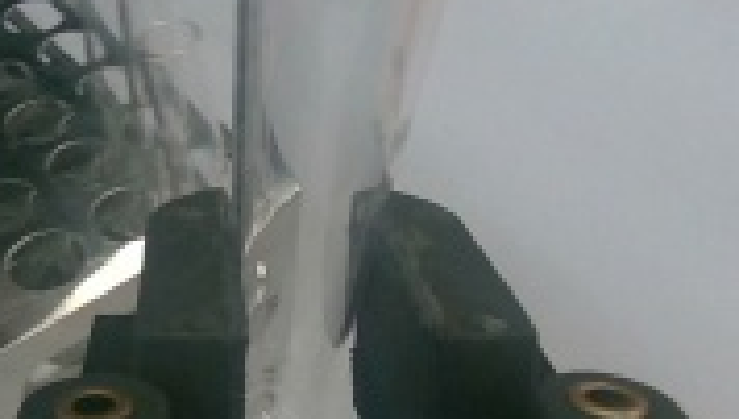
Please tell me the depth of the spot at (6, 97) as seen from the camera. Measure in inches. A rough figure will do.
10
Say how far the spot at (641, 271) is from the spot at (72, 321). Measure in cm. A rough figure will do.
19
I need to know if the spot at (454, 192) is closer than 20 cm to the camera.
no
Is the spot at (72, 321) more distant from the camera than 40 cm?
no
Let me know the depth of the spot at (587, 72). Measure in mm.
382
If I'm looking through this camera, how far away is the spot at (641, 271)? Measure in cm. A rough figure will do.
31
